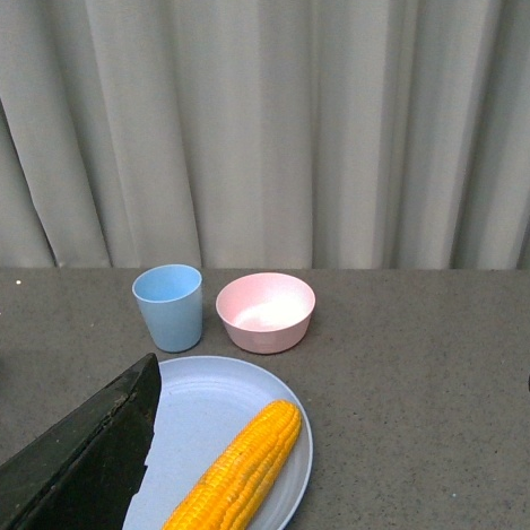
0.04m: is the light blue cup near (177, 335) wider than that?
yes

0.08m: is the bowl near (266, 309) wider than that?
yes

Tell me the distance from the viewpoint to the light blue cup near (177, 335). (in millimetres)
525mm

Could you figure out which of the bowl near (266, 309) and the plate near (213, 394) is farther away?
the bowl

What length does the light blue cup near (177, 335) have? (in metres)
0.103m

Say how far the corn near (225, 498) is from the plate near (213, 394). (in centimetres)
15.5cm

